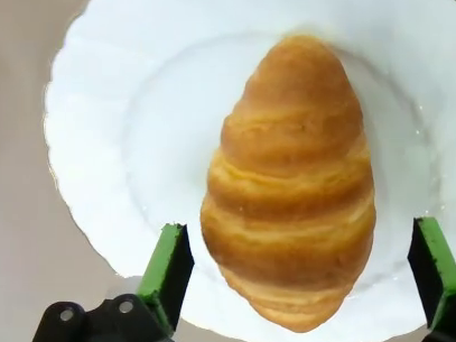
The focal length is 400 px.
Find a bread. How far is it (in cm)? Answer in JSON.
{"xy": [290, 178], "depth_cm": 12.9}
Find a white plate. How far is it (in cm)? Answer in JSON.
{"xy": [147, 45], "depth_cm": 14.6}
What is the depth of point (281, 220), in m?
0.131
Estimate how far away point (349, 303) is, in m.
0.197
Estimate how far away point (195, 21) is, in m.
0.139
